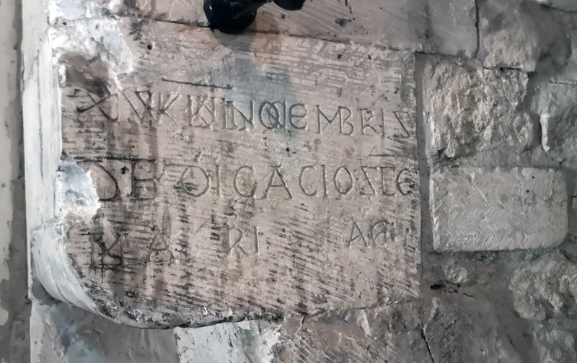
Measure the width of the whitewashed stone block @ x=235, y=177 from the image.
I'd put it at 50.0 centimetres.
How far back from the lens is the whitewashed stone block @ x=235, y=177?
It's roughly 116.1 centimetres from the lens.
